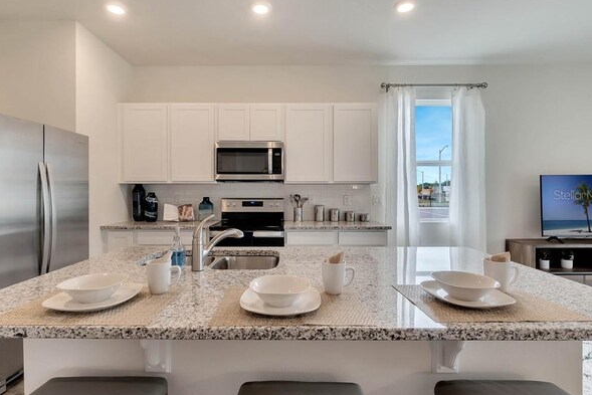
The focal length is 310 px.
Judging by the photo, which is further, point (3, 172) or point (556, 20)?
point (556, 20)

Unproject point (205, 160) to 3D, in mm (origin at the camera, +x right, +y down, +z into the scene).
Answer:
(-992, -407, 3376)

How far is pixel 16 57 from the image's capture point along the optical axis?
264 centimetres

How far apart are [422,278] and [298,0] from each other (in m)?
2.21

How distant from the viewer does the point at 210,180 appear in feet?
11.1

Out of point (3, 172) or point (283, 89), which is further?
point (283, 89)

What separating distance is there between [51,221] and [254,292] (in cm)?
192

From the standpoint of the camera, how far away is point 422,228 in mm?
3855

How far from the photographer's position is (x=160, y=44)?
3.11 meters

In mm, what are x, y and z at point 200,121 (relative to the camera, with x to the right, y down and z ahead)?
(-1044, -833, 3361)

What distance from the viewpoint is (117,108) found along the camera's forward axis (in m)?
3.32

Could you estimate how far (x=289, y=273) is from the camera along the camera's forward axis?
1.34m

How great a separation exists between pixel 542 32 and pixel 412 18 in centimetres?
135

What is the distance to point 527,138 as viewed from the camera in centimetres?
378

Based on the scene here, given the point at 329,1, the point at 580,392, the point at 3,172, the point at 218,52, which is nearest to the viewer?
the point at 580,392

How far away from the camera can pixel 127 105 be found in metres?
3.32

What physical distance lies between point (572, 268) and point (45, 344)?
14.9 ft

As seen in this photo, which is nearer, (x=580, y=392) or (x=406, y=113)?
(x=580, y=392)

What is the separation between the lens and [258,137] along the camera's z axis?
3.38 m

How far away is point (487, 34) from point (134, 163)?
379 centimetres

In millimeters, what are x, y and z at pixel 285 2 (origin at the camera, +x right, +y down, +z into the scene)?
(-81, -1522, 2416)

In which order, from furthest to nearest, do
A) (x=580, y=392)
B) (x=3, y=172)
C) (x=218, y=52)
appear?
1. (x=218, y=52)
2. (x=3, y=172)
3. (x=580, y=392)

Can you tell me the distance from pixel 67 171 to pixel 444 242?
3897 millimetres
